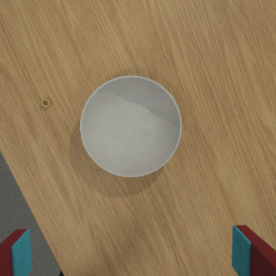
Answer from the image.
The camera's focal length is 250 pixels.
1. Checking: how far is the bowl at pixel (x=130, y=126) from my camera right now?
40.1 centimetres
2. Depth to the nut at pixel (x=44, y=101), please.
38.9 centimetres
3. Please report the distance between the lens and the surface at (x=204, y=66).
39.9 centimetres
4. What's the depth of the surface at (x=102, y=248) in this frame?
42.8 centimetres
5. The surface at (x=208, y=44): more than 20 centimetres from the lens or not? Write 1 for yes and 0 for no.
1
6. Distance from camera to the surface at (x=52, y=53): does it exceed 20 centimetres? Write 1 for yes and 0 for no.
1
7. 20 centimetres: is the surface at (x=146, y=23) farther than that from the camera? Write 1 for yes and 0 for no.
1
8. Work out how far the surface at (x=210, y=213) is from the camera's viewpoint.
42.9 centimetres
